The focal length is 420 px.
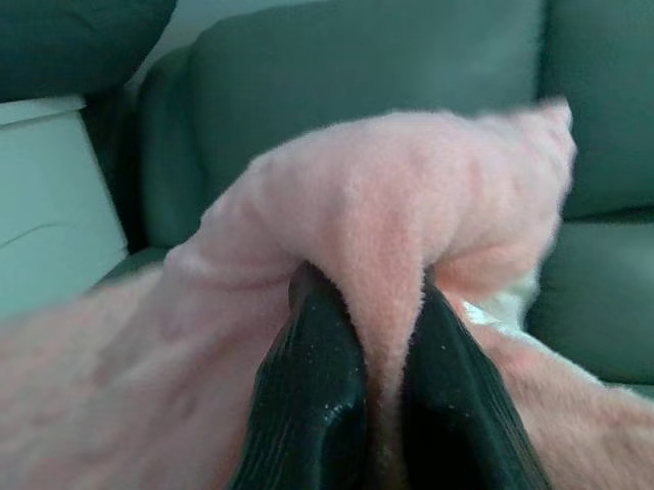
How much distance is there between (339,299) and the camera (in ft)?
0.23

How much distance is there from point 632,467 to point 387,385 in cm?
4.4

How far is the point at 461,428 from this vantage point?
0.06m

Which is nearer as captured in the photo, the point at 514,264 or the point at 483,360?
the point at 483,360

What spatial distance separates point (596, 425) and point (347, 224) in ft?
0.19

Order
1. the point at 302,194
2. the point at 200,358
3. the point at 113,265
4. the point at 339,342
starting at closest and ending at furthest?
the point at 339,342
the point at 302,194
the point at 200,358
the point at 113,265

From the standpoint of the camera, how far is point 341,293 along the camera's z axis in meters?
0.07

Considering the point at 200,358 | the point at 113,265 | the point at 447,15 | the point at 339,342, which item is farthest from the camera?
the point at 113,265

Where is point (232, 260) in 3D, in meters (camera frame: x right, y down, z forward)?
(-0.027, 0.005, 0.115)

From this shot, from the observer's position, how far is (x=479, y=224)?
3.83 inches

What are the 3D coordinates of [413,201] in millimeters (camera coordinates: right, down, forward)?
(15, -7, 75)

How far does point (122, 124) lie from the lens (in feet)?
2.52

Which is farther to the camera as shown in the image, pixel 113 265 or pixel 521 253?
pixel 113 265

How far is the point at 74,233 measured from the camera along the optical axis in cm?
59.7

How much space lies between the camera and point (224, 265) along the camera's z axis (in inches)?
4.63

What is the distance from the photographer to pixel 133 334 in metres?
0.14

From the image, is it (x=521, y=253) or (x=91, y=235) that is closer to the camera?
(x=521, y=253)

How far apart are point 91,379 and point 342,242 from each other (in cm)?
12.2

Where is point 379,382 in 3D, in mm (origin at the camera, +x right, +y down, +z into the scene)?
(8, 22, 65)

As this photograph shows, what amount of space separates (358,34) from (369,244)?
0.54 meters

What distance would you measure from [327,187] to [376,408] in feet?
0.13

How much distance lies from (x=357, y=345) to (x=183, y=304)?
0.08m

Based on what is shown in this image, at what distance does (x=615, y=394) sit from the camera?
0.255 ft
